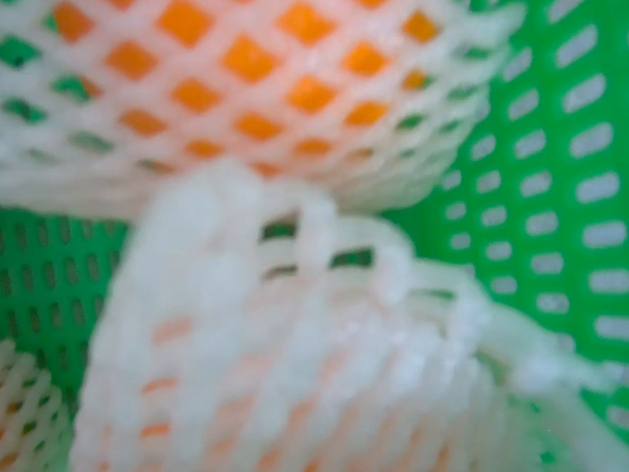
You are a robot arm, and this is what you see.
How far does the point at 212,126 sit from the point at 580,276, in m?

0.068 m

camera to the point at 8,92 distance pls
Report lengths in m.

0.060 m

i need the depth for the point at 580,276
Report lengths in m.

0.075 m

